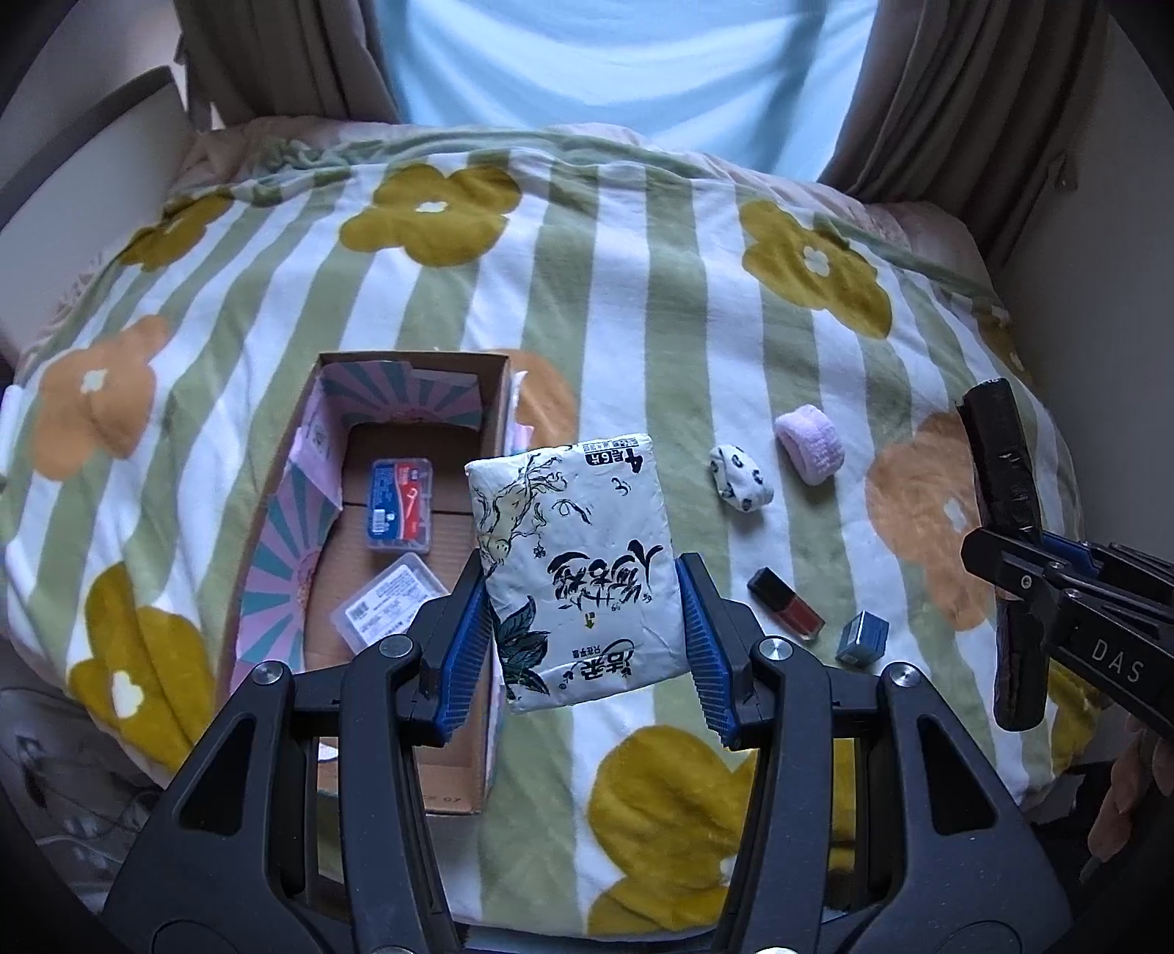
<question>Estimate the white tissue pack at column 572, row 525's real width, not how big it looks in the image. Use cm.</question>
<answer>4.5 centimetres</answer>
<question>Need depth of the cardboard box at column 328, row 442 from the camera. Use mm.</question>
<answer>352 millimetres</answer>
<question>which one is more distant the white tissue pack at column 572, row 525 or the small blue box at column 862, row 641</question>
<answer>the small blue box</answer>
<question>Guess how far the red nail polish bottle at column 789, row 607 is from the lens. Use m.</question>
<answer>0.348 metres</answer>
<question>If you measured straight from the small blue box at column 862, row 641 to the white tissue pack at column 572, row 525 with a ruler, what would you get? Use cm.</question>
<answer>35.7 centimetres</answer>
